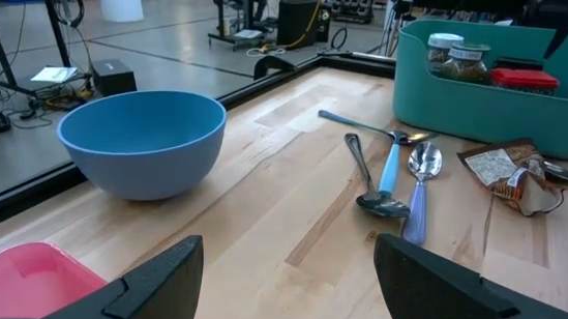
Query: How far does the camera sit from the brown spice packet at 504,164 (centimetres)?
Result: Approx. 36 cm.
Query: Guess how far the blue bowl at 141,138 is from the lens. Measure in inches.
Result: Approx. 15 in.
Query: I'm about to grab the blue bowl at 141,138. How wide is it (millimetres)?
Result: Approx. 126 mm.
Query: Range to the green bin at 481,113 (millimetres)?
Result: Approx. 410 mm.
